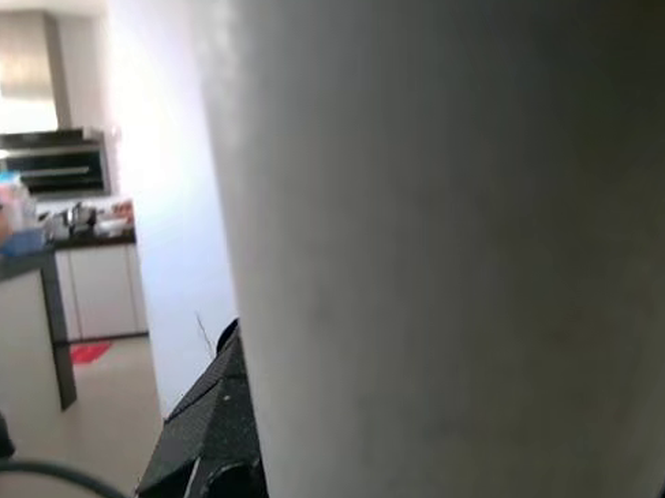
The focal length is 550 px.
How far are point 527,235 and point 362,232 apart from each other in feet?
0.044

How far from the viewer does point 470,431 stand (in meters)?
0.053

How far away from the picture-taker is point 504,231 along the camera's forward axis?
0.044 m

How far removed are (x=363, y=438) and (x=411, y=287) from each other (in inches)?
0.74

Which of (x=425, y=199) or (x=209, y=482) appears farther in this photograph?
(x=209, y=482)

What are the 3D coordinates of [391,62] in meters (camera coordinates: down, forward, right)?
(-0.014, 0.041, 0.004)

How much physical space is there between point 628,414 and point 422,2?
1.65 inches

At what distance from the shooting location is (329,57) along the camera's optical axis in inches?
1.66

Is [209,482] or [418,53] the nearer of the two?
[418,53]

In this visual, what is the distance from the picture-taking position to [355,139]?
4.4 cm

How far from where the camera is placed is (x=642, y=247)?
4.4cm

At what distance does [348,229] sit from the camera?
47 millimetres

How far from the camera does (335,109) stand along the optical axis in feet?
0.143

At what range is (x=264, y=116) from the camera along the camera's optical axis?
0.155ft

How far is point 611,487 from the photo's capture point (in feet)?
0.189

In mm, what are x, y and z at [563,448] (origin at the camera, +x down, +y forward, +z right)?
(19, 54, 23)

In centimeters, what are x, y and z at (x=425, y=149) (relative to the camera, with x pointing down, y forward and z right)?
(-0.8, 4.2, 0.7)

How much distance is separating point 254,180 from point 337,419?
0.025 metres

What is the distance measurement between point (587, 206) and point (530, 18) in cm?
1.5
